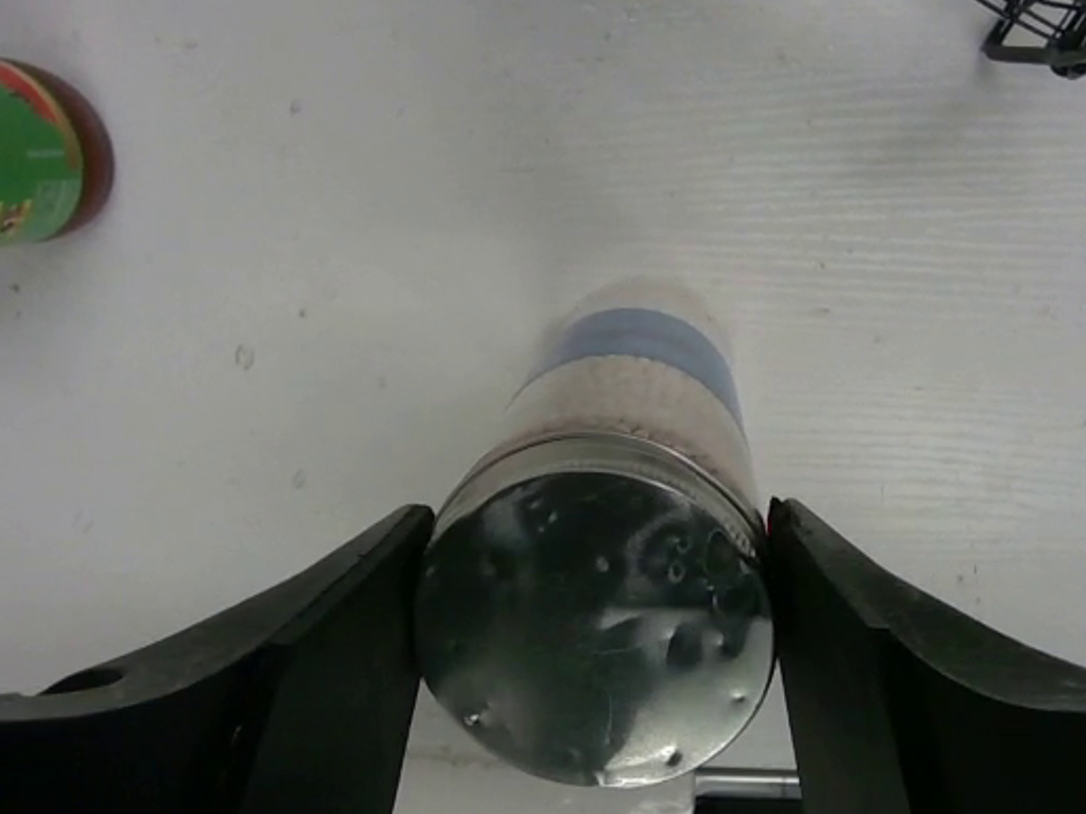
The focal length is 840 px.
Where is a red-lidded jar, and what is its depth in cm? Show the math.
Location: (30, 140)
Opposite edges: (33, 68), (33, 241)
Size in pixels = 241 - 68 = 173 px
Real size ~ 4.9 cm
Distance = focal length * real size / size in pixels = 840 * 4.9 / 173 = 23.8 cm
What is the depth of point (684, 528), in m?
0.119
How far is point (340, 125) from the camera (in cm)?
24.9
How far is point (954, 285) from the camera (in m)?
0.256
